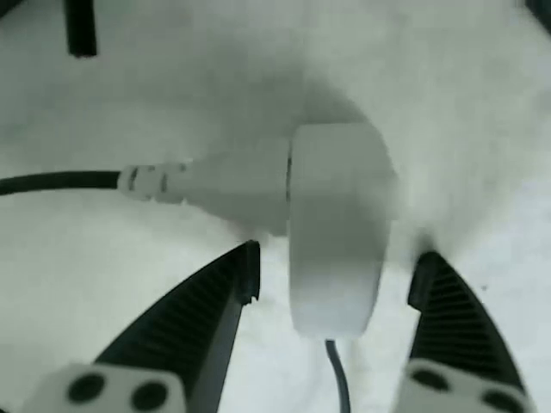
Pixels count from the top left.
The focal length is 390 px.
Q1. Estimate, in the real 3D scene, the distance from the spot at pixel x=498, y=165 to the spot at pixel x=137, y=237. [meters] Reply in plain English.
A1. Looks like 0.110 m.

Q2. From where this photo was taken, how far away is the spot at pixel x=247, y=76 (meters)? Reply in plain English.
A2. Close to 0.098 m.

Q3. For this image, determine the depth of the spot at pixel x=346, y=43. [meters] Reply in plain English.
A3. I'd say 0.092 m.

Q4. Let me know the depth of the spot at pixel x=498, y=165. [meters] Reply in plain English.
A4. I'd estimate 0.102 m.

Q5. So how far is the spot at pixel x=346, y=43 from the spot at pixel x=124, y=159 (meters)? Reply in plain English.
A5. Looks like 0.070 m.

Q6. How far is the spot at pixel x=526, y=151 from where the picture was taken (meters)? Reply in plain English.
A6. Its depth is about 0.099 m.

